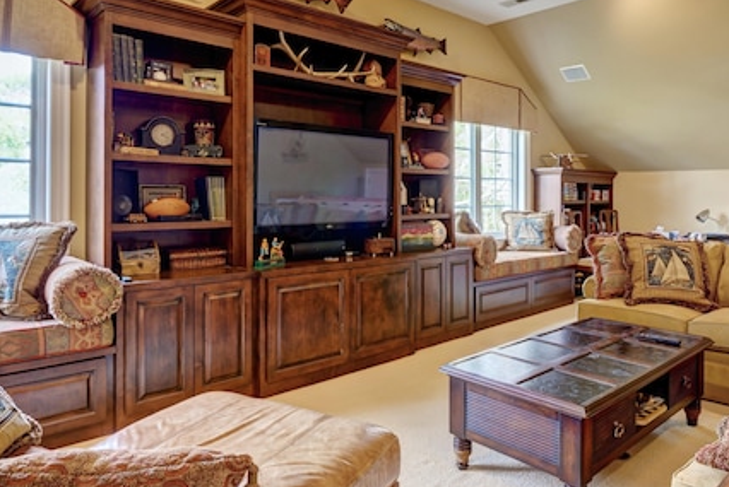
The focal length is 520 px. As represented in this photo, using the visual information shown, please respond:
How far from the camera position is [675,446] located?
243 centimetres

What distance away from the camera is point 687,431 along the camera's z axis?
8.45 feet

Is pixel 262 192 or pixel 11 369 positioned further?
pixel 262 192

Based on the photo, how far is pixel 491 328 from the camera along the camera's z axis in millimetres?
4623

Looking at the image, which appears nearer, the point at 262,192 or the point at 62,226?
the point at 62,226

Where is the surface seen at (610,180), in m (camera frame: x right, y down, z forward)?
(3.21, -0.83, 6.55)

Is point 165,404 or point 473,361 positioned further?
point 165,404

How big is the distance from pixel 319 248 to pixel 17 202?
170 centimetres

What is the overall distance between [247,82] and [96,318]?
151 centimetres

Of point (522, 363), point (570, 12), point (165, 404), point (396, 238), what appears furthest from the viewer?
point (570, 12)

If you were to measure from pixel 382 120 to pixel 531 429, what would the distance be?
2.60 metres

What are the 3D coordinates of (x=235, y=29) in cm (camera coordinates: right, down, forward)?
(-76, -128, 310)

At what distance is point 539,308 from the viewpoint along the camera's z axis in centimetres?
512

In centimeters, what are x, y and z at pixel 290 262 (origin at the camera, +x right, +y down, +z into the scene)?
(-47, 11, 349)

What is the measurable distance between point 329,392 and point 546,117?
14.8ft

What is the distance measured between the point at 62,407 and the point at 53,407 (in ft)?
0.12

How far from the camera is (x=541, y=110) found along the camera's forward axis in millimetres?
6092

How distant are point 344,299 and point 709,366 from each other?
2.19 meters

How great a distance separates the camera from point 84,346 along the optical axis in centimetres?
260

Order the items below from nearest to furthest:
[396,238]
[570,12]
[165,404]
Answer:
[165,404] < [396,238] < [570,12]

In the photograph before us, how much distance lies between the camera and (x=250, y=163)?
124 inches

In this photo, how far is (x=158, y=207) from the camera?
10.1 ft

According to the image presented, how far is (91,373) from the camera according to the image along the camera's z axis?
2661mm
